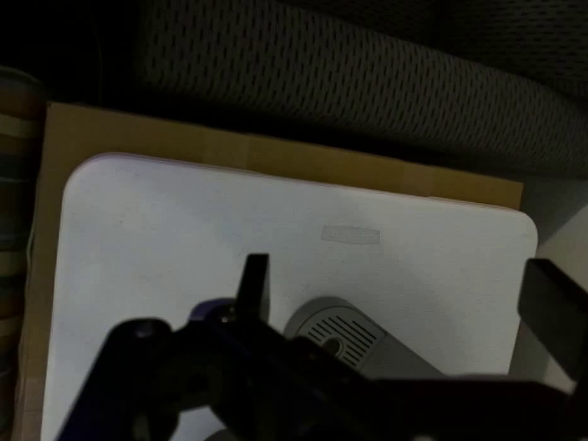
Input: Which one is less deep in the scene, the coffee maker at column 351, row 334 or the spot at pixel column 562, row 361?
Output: spot at pixel column 562, row 361
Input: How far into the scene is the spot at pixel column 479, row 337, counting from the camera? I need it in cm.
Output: 66.0
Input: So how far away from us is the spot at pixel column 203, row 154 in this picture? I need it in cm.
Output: 49.4
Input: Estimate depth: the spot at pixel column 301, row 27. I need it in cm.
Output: 53.2
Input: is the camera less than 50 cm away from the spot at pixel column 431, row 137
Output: no
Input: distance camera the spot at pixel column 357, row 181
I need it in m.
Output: 0.557
